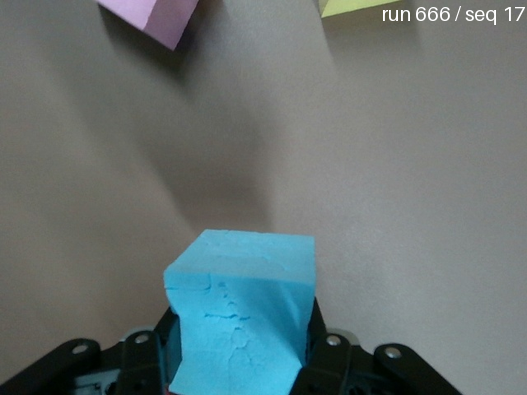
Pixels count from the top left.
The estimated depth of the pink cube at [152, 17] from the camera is eighteen centimetres.
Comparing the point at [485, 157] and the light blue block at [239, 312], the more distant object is the point at [485, 157].
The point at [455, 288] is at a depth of twenty-seven centimetres.
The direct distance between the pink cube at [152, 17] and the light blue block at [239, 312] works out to sixteen centimetres.
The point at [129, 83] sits twenty-three centimetres from the camera.
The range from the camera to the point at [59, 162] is twenty-five centimetres.
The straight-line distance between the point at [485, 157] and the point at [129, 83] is twenty-seven centimetres.
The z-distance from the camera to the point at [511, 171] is twenty-four centimetres.
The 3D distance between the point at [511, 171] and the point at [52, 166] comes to thirty-six centimetres.
